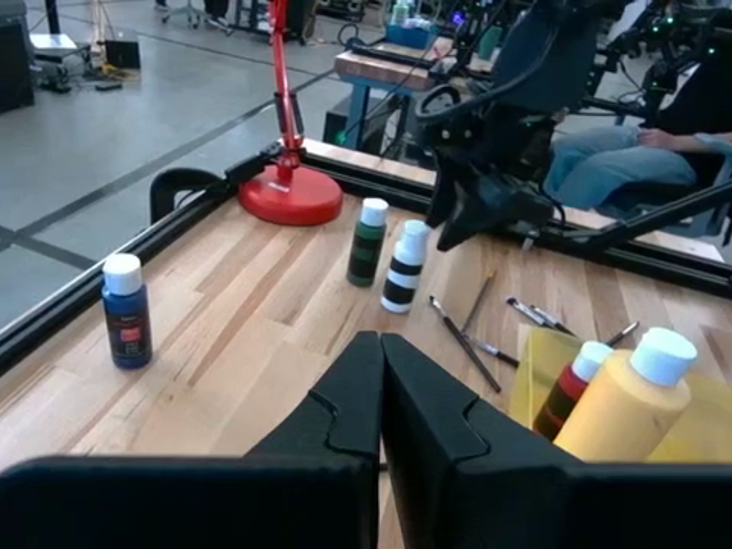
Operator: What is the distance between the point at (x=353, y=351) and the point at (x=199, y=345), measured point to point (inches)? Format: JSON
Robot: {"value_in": 15.6}
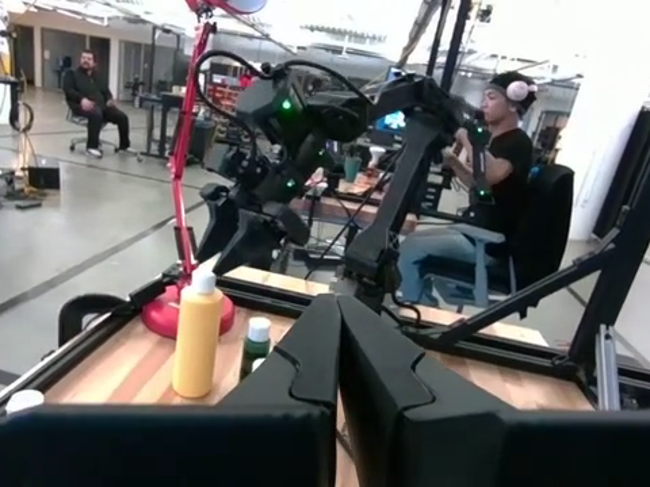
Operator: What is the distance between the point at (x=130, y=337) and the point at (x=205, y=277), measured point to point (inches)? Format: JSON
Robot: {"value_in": 9.1}
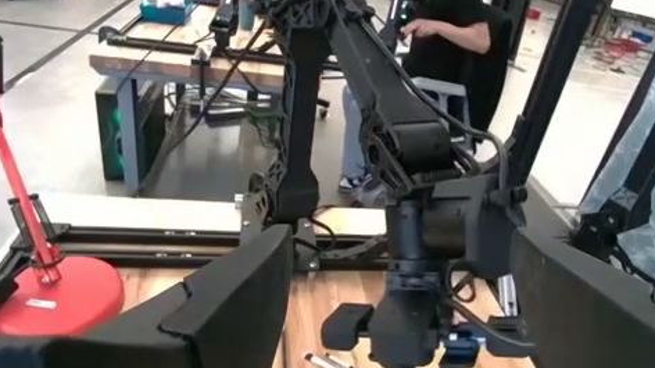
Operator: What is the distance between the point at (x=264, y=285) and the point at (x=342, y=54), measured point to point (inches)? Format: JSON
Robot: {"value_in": 16.8}
